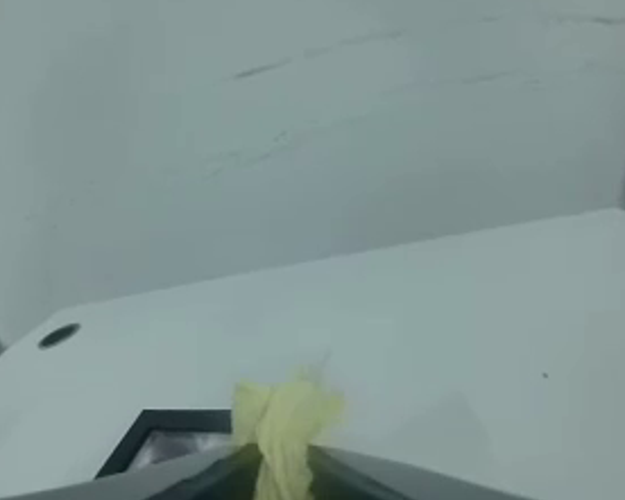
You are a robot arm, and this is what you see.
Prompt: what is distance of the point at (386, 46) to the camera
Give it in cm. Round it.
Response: 57 centimeters.

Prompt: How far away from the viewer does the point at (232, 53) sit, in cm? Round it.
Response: The camera is 59 centimeters from the point at (232, 53).

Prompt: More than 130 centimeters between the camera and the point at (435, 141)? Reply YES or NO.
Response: NO

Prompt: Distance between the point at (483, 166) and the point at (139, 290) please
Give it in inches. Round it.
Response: About 32 inches.

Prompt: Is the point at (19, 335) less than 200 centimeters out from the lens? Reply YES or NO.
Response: YES

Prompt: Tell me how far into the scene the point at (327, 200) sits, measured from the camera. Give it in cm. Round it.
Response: 67 centimeters or so.

